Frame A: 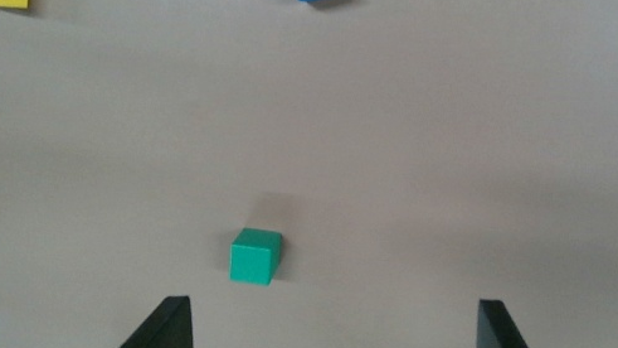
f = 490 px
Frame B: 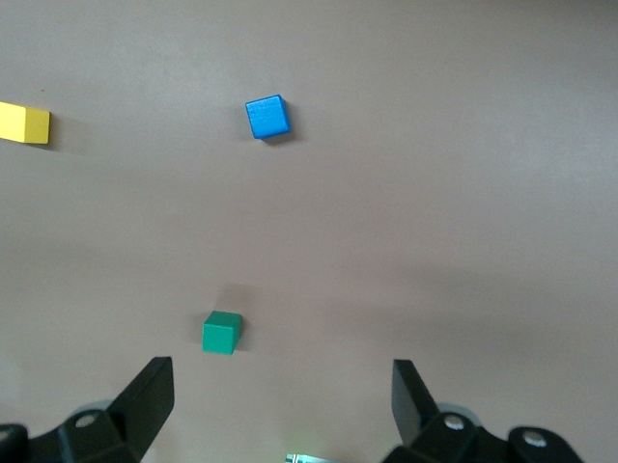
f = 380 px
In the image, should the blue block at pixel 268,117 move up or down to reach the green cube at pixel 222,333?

down

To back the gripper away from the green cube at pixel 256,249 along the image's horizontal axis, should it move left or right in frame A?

right

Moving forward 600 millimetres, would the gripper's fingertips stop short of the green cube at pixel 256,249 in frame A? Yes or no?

No.

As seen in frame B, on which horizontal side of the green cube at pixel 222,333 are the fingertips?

right

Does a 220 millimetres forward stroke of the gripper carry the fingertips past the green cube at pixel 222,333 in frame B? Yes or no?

No.

